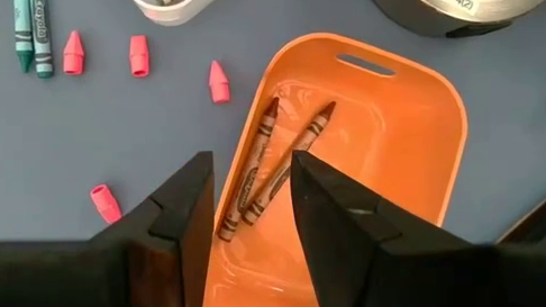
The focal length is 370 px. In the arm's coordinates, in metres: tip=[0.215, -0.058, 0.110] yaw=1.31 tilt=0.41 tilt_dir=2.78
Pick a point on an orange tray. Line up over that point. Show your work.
Orange tray: at (400, 149)
Spot straight below the gripper: (233, 151)
Offset right in the image ≈ 0.101 m
Offset up in the image ≈ 0.000 m
Image right, in the arm's axes = (cos(yaw), sin(yaw)) = (cos(1.31), sin(1.31)) = (0.258, 0.966)
Image up, in the arm's axes = (-sin(yaw), cos(yaw)) = (-0.966, 0.258)
Move = offset right × image right + offset up × image up = 0.101 × (0.258, 0.966) + 0.000 × (-0.966, 0.258) = (0.026, 0.098) m
New position = tip + move = (0.215, -0.058) + (0.026, 0.098) = (0.241, 0.040) m
Distance to move = √(0.026² + 0.098²) = 0.101 m
Lined up before moving (within 0.02 m)? 0.101 ≥ 0.02, so no
